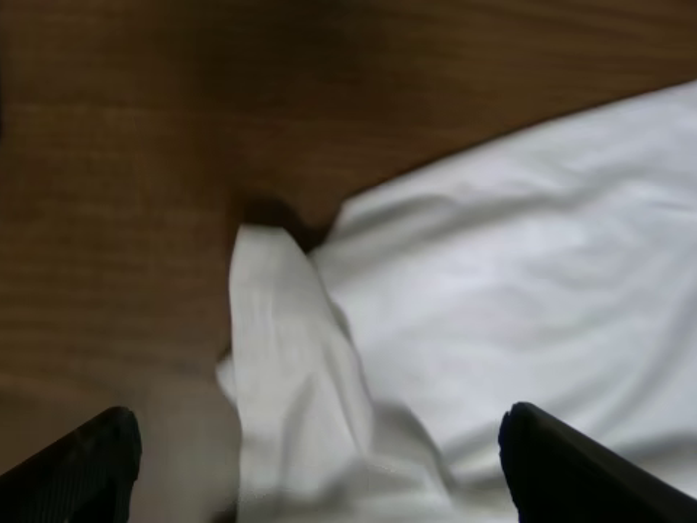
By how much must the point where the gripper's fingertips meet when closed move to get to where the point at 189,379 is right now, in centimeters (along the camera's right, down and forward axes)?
(-7.3, 2.5, 13.5)

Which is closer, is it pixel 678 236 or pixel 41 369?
pixel 41 369

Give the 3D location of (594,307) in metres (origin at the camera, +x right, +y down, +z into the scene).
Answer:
(0.135, 0.025, 0.267)

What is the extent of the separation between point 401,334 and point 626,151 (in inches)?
6.33

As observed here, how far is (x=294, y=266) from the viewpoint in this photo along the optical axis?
0.750 feet

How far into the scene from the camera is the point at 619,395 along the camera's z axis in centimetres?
27.2

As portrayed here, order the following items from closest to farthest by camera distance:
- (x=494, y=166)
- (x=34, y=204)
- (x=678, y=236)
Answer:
(x=34, y=204) → (x=494, y=166) → (x=678, y=236)

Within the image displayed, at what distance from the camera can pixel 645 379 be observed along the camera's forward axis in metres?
0.274

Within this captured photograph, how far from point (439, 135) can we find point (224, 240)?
0.402ft

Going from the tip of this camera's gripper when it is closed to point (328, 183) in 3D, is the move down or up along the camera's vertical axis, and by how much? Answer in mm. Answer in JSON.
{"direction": "up", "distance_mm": 73}

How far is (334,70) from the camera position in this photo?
23.7 centimetres

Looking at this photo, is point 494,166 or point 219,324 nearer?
point 219,324

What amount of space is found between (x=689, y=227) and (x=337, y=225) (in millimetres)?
201

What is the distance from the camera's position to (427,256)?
0.818 ft

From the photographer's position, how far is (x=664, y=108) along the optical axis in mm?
270

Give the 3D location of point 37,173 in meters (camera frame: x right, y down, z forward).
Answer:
(-0.148, -0.042, 0.214)

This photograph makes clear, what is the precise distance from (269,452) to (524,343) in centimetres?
14.7

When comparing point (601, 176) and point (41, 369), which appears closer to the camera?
point (41, 369)

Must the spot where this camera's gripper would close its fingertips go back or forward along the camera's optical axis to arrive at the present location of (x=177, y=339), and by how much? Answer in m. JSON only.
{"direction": "forward", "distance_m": 0.133}

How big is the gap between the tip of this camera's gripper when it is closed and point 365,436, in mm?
163

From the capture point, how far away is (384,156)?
0.243 metres

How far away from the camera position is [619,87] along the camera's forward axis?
265mm

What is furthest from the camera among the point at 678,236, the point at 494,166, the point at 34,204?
the point at 678,236

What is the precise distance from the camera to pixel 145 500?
0.748 ft

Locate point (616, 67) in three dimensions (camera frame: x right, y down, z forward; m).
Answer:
(0.146, -0.106, 0.264)

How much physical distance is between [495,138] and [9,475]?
0.247 metres

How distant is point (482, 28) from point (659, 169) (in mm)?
127
